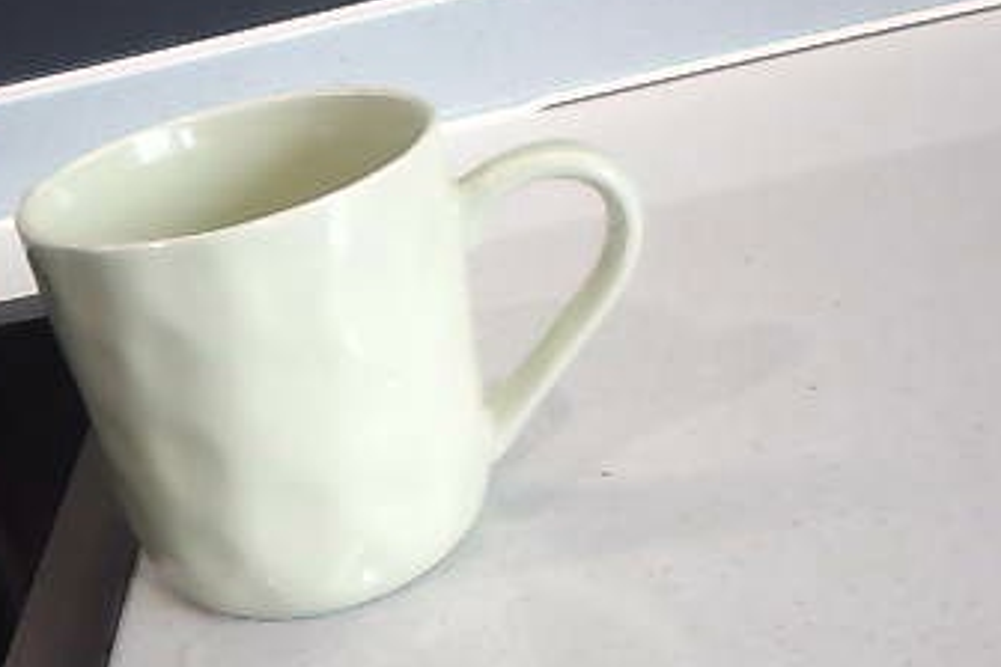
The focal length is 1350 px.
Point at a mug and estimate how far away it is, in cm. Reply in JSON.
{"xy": [248, 266], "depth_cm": 24.9}
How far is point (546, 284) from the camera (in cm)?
41.8
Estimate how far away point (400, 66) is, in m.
0.563
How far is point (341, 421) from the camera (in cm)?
26.9
